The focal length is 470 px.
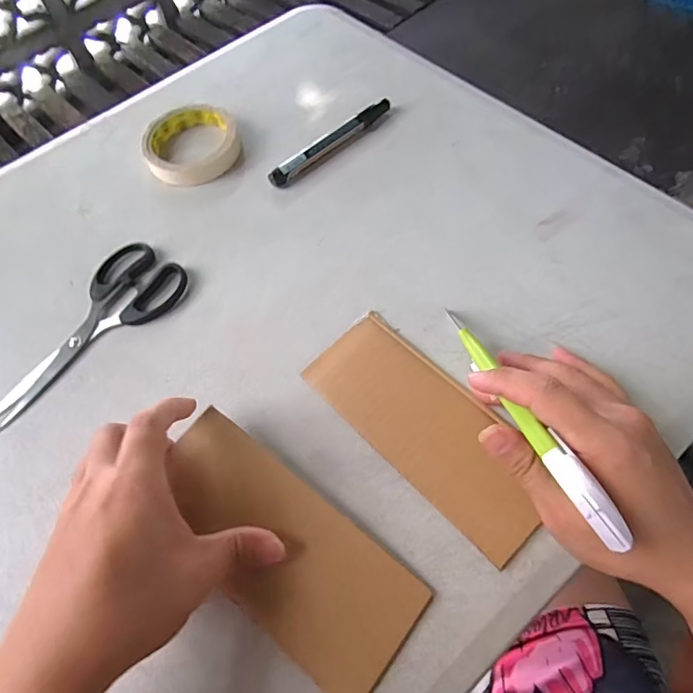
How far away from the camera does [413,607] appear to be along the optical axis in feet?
0.887

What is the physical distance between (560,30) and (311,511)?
7.097 feet

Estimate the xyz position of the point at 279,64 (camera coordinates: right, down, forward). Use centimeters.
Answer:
(-7.3, -30.8, 51.7)

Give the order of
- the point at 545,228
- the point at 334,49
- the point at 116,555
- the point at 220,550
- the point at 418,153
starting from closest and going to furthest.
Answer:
the point at 116,555, the point at 220,550, the point at 545,228, the point at 418,153, the point at 334,49

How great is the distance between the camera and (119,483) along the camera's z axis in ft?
0.779

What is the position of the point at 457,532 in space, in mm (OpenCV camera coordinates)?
(67, 113, 287)

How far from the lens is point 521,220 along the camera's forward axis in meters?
0.395

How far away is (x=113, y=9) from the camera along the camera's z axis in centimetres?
203.0

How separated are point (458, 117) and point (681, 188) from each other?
138.6 cm

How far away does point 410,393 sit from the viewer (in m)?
0.328

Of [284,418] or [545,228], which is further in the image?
[545,228]

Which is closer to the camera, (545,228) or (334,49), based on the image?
(545,228)

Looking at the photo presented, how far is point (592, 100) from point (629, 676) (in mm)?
1965

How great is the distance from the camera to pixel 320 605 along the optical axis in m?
0.269

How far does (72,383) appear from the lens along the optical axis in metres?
0.362

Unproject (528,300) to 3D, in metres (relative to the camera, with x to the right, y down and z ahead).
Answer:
(0.139, -0.035, 0.362)

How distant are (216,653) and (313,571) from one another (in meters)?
0.068

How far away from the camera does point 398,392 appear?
330 millimetres

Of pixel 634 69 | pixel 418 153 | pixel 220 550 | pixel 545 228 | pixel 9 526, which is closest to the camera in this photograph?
pixel 220 550

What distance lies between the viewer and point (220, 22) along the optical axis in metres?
2.360

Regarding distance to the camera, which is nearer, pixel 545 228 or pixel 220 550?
pixel 220 550

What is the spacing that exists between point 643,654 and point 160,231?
57.2cm

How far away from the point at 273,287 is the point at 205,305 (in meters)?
0.057
